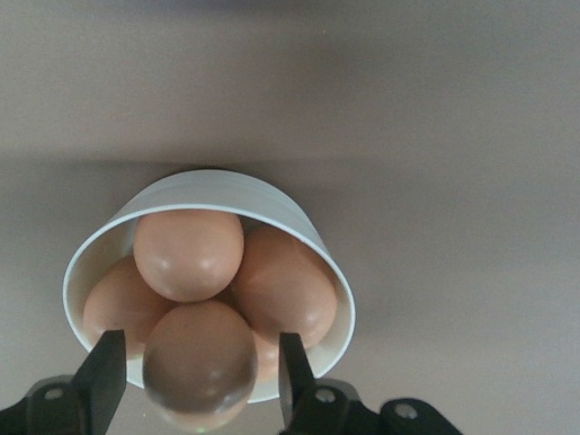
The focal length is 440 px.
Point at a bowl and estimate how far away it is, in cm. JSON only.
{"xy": [210, 179], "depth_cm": 17.1}
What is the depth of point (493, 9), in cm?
14.8
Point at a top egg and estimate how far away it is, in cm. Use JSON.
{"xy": [199, 358], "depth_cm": 14.7}
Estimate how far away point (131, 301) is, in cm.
17.3
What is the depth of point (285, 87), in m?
0.168
